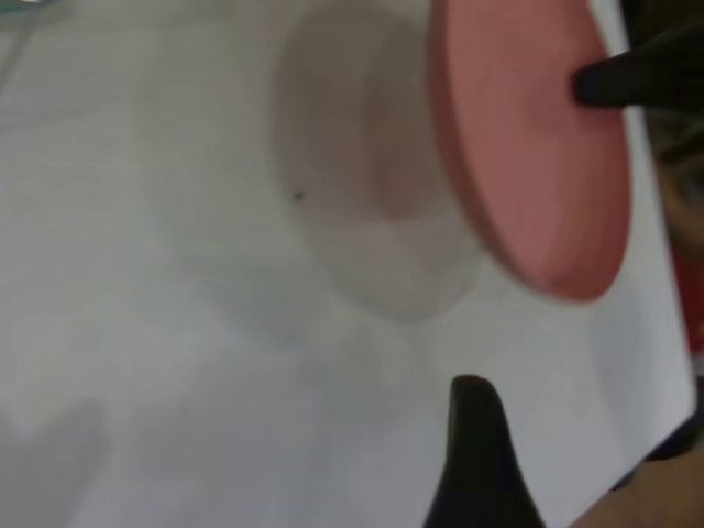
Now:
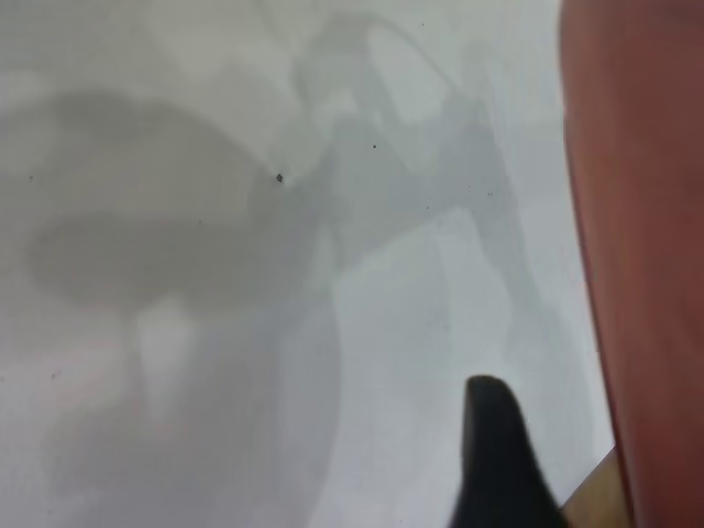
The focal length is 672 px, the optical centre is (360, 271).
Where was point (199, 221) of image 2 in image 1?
[234, 263]
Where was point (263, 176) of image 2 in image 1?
[283, 228]
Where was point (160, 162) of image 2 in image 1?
[204, 221]
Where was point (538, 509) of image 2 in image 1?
on the gripper
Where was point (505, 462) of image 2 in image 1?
on the gripper
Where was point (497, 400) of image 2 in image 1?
on the gripper
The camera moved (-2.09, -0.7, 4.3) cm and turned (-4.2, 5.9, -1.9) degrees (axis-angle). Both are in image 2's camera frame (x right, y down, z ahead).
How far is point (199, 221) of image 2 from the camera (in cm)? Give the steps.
Same point in image 1: (234, 263)
Lens distortion: small
Corrected for the turn = (234, 263) rotated by (4.2, -5.9, 1.9) degrees = (161, 207)
Disparity in x = 161 − 199 = -38 px
Pixels from centre = 161 − 360 = -199 px
Depth = (focal length × move right − pixels from centre × move ahead) ÷ disparity = (672 × (-2.09) − (-199) × 4.3) ÷ (-38) = (-1404.48 − (-855.7)) ÷ (-38) = -548.78 ÷ (-38) = 14.4 cm
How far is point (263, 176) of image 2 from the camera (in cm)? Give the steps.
Same point in image 1: (283, 228)
Lens distortion: small
Corrected for the turn = (283, 228) rotated by (4.2, -5.9, 1.9) degrees = (213, 173)
Disparity in x = 213 − 263 = -50 px
Pixels from centre = 213 − 360 = -147 px
Depth = (focal length × move right − pixels from centre × move ahead) ÷ disparity = (672 × (-2.09) − (-147) × 4.3) ÷ (-50) = (-1404.48 − (-632.1)) ÷ (-50) = -772.38 ÷ (-50) = 15.4 cm
